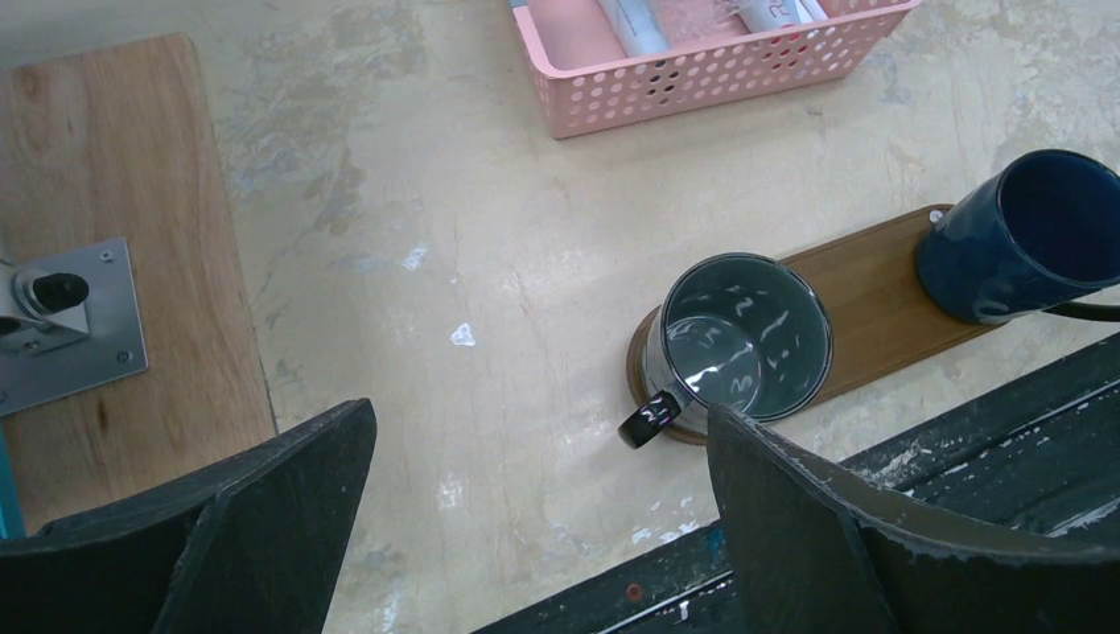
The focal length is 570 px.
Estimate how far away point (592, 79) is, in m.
0.385
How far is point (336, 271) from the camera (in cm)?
41.0
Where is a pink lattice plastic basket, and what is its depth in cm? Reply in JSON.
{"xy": [604, 89], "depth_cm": 39.8}
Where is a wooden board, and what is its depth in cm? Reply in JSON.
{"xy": [110, 172], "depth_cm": 40.9}
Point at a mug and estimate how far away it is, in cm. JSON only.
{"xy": [1044, 237], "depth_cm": 37.6}
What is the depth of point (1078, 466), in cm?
39.3
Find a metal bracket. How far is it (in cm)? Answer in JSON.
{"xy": [48, 373], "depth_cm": 36.1}
